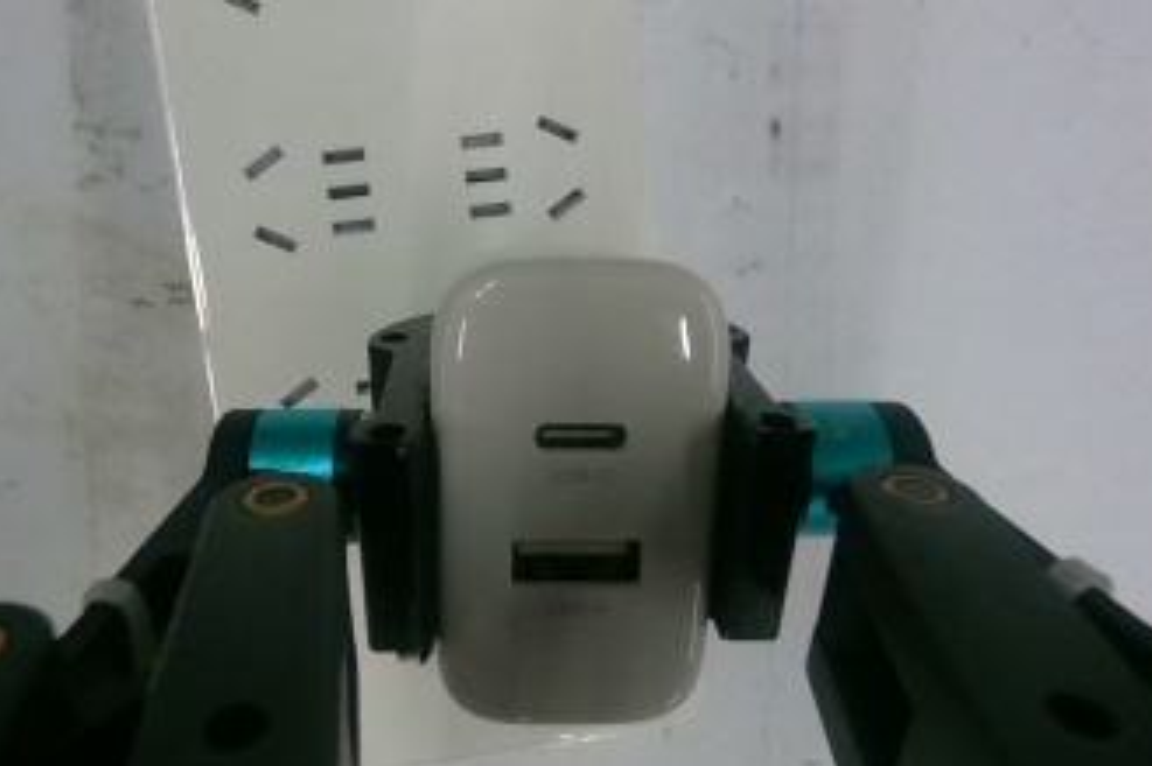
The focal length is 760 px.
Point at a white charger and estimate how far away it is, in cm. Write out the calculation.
Pixel: (579, 358)
Edges: (581, 260), (581, 722)
Size in pixels = 722 − 260 = 462 px
Actual size ≈ 5.7 cm
Distance from the camera = focal length × actual size / size in pixels = 760 × 5.7 / 462 = 9.4 cm
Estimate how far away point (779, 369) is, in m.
0.18
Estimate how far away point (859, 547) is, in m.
0.07
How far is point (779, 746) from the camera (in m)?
0.19
